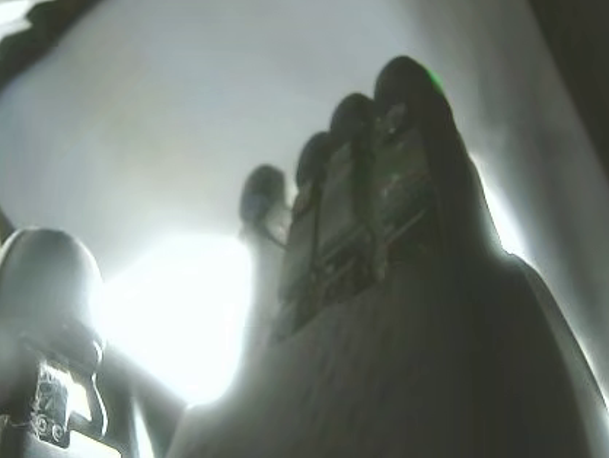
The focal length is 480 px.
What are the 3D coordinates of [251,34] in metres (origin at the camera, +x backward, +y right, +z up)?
(-0.301, -0.033, 0.119)

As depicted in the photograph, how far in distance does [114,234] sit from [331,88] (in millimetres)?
256

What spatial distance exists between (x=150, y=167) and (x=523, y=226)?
0.276 m

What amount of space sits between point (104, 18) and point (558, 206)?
1.115 ft

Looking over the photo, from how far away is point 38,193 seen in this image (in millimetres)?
447

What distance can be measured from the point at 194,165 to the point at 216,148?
0.087ft

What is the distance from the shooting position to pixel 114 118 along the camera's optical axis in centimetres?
37.0

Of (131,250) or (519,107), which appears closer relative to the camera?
(519,107)

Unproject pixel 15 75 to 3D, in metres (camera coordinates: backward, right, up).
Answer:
(-0.382, -0.234, 0.124)

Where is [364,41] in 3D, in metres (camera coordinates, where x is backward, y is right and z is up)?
(-0.279, 0.034, 0.105)

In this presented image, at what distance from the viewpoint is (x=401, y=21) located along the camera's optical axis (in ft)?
0.885

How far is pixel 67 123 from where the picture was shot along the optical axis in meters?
0.388

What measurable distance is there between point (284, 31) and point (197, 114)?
89 mm

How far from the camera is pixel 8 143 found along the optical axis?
0.427m

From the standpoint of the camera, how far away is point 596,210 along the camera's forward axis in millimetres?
386

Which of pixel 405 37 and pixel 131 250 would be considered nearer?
pixel 405 37

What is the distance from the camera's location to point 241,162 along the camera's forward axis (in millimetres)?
350

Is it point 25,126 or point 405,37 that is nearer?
point 405,37

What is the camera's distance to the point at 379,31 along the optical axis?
0.900 feet

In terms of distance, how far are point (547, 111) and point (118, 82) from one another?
301 mm

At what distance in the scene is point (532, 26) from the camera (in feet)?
1.076
